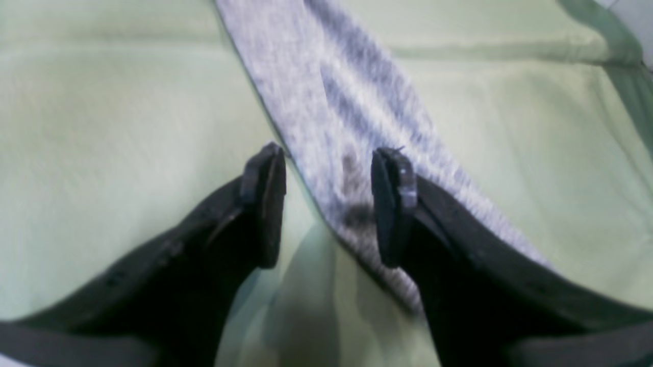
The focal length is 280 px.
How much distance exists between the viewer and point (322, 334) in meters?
0.120

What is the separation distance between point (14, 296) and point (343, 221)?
122 mm

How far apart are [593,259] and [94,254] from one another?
0.940 feet

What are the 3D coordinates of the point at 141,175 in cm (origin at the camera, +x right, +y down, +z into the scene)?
(-8.0, -0.5, 11.6)

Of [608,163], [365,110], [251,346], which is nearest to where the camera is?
[251,346]

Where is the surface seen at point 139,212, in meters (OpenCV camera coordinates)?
(-0.077, 0.010, 0.110)

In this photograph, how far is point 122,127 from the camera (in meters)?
0.121

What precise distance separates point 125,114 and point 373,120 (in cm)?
12.2

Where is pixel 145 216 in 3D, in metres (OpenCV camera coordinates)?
(-0.074, 0.012, 0.110)

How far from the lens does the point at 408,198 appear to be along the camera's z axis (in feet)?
0.258

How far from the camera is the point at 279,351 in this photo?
113 mm

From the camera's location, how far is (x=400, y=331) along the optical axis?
129 mm

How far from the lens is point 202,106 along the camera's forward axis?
136mm

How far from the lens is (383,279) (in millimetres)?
134

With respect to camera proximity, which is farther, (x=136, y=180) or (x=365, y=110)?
(x=365, y=110)

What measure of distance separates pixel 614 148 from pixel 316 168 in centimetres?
28.0

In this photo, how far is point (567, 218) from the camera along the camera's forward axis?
7.85 inches

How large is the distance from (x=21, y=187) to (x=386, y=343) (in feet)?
0.521

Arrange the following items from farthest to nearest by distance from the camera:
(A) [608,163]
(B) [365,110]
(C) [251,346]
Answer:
(A) [608,163] > (B) [365,110] > (C) [251,346]

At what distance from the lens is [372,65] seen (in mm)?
175

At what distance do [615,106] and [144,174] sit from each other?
39.4 cm

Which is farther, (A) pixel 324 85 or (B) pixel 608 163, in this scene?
(B) pixel 608 163
